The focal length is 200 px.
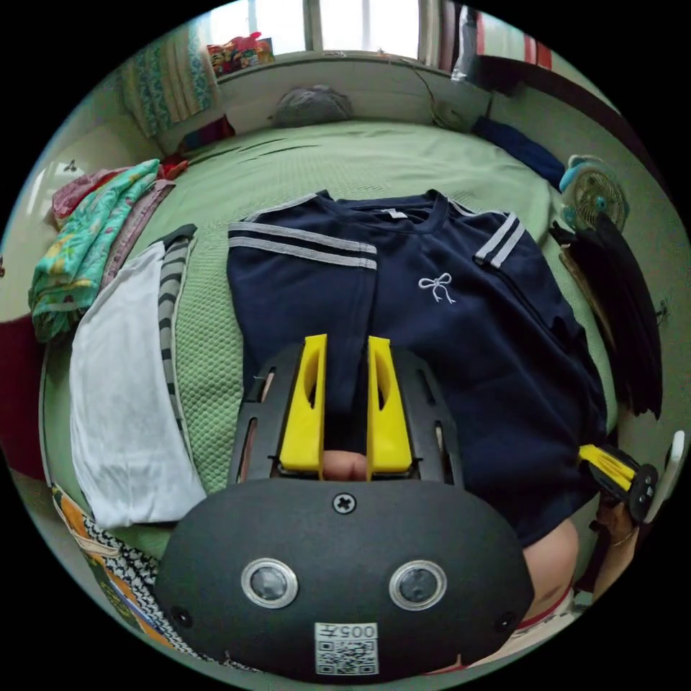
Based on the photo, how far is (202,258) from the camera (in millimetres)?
242

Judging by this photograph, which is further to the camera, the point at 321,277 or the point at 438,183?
the point at 438,183

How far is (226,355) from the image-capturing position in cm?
18.9

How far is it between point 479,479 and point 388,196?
431 mm

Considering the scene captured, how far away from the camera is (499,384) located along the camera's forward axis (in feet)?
0.60

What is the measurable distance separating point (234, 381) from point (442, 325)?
0.22 meters

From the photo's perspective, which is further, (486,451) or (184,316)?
(184,316)

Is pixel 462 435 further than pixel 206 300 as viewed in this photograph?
No

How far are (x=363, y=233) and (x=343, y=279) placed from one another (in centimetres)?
8.3

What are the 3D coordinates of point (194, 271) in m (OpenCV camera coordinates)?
(-0.230, -0.120, 0.233)

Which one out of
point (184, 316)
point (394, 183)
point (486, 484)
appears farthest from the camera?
point (394, 183)

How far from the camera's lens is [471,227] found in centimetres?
26.0

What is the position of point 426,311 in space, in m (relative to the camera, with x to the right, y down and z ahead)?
(0.083, -0.044, 0.206)

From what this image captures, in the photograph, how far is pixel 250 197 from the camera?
0.31 metres

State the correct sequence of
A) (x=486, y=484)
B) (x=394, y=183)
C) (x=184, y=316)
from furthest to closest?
(x=394, y=183), (x=184, y=316), (x=486, y=484)

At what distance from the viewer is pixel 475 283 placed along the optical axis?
21.0cm

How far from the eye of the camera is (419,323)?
0.657 feet

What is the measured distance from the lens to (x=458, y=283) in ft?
0.71

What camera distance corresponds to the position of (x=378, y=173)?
33.5 centimetres

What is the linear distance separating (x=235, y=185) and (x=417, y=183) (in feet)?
1.41

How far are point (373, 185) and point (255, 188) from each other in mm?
254

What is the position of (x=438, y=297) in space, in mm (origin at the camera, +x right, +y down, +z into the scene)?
(102, -62, 213)

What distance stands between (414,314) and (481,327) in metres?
0.08
